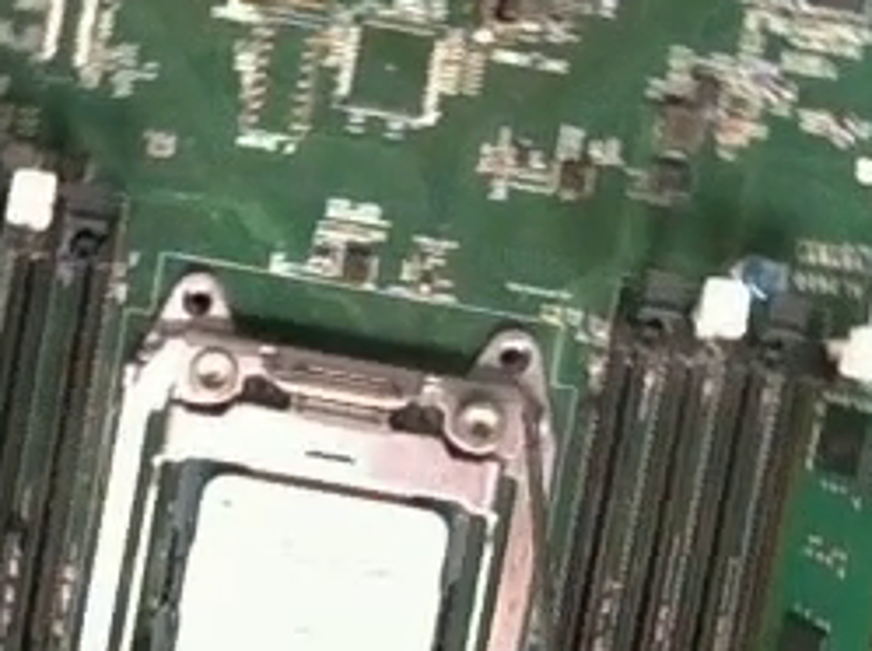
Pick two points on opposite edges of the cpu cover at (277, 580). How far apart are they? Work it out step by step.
Actual span: about 7.7 cm
Edge pixels: (96, 549), (531, 624)
Span in the image = sqrt((531 - 96)^2 + (624 - 549)^2) = 441 px
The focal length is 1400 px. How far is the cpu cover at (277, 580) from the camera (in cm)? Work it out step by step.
Depth = focal length * actual span / span in the image = 1400 * 7.7 / 441 = 24.4 cm
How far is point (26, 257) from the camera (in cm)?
24.1
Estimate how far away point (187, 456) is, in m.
0.238
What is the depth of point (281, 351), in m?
0.239
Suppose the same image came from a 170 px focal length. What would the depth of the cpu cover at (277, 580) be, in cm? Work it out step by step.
Depth = focal length * actual span / span in the image = 170 * 7.7 / 441 = 3.0 cm
